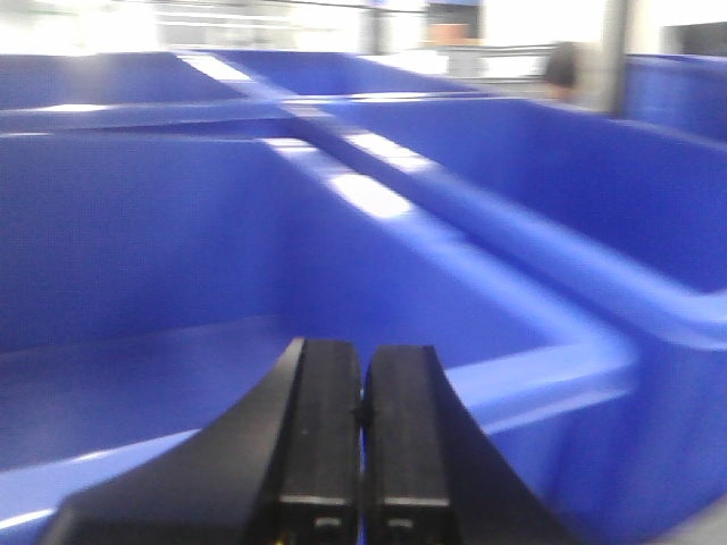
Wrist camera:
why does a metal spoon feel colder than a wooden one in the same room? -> Metal conducts heat away from your hand faster than wood does.
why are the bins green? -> They're blue, not green.
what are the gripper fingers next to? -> They're next to the rim of the nearest blue bin.
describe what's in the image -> A close-up of several open plastic containers side by side, with dark gripper fingers at the bottom edge and a blurry background.
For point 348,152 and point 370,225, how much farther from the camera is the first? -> 13.5 cm
